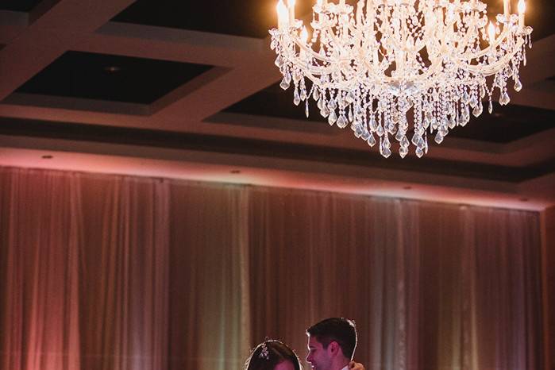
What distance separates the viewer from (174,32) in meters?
11.2

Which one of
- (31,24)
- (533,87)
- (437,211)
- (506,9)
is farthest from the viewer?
(437,211)

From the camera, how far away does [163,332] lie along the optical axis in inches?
643

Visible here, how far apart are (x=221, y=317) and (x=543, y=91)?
5131 millimetres

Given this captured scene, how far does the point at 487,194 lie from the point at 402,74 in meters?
8.86

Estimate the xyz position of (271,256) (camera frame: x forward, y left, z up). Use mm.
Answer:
(17165, 65, -726)

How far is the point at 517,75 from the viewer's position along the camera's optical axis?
871cm

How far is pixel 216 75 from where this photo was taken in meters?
12.4

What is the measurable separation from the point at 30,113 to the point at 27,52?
2616 mm

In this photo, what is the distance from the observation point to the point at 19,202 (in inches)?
624

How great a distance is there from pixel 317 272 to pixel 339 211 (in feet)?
2.44

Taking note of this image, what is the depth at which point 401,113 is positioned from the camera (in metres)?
9.25

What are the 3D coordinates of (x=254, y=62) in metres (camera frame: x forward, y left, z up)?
(11.78, 0.16, 0.86)

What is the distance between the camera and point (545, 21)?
1097 centimetres

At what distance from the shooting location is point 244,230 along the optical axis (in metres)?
17.1

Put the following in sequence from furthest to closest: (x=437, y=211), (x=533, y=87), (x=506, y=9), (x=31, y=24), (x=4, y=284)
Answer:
1. (x=437, y=211)
2. (x=4, y=284)
3. (x=533, y=87)
4. (x=31, y=24)
5. (x=506, y=9)

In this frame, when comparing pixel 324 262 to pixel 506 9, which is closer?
pixel 506 9

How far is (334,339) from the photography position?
23.9 ft

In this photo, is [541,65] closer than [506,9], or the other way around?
[506,9]

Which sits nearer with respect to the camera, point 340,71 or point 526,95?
point 340,71

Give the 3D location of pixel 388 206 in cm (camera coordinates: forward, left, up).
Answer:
(1806, -120, -23)

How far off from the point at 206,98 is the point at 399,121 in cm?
428

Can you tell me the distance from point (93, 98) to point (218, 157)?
5.99 feet
